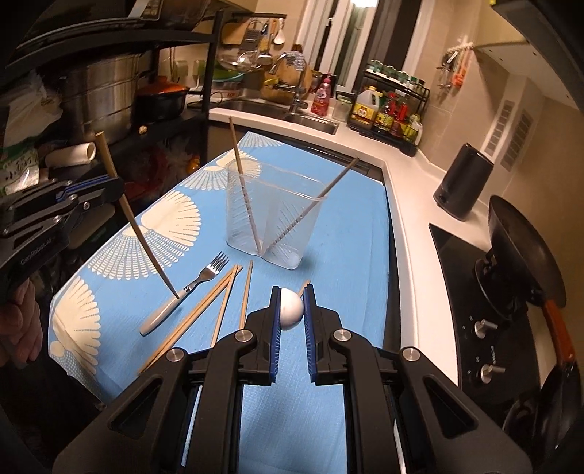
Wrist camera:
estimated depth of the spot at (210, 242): 40 centimeters
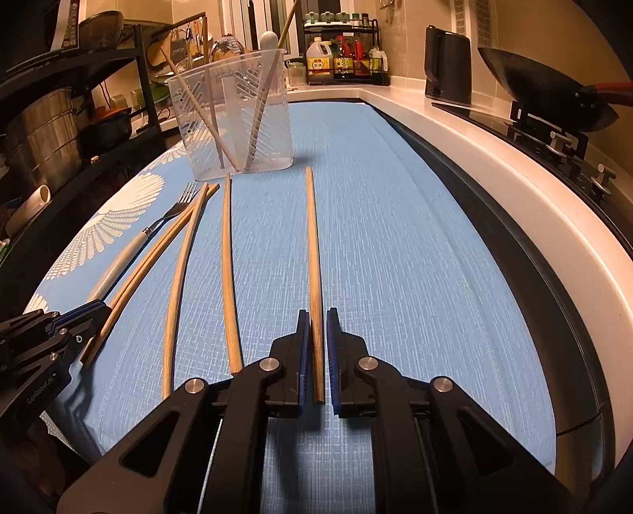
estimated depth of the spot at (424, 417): 6 centimeters
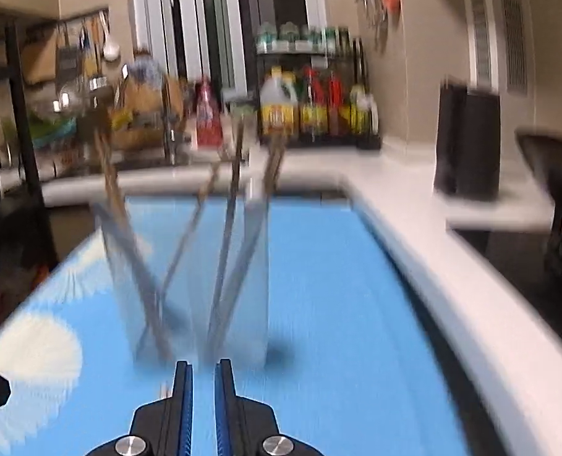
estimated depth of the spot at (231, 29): 142 centimeters
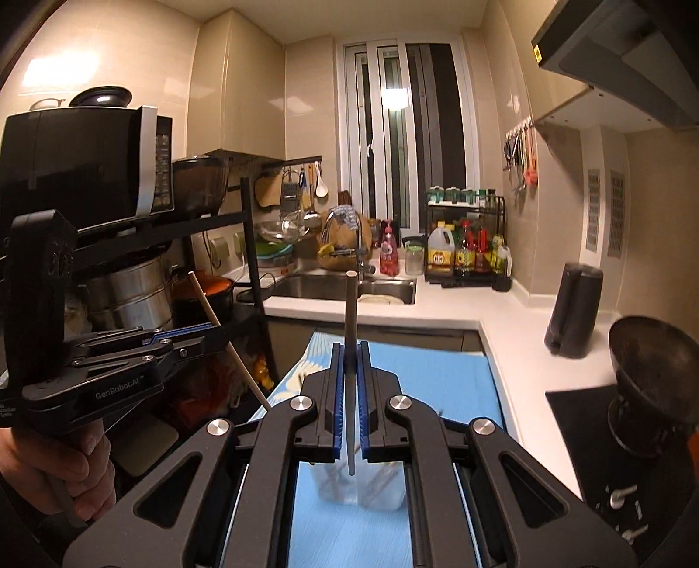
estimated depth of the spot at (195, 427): 68 centimeters
